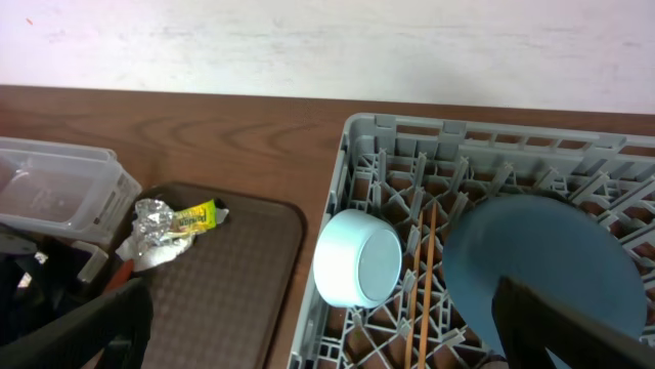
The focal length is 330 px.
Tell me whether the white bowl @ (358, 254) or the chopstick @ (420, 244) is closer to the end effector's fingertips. Between the white bowl @ (358, 254) and the chopstick @ (420, 244), my fingertips are closest to the white bowl.
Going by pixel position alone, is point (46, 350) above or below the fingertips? Point (46, 350) appears below the fingertips in the 2D image.
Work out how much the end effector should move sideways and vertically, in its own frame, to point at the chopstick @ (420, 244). The alignment correction needed for the chopstick @ (420, 244) in the end effector's frame is 12.9 cm right and 19.4 cm down.
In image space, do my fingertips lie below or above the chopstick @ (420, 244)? The fingertips appear below the chopstick @ (420, 244) in the image.
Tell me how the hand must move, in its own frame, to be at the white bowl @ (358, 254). In the end effector's own frame, reaching the white bowl @ (358, 254) takes a move of 3.5 cm right, 14.5 cm down and 21.8 cm forward.
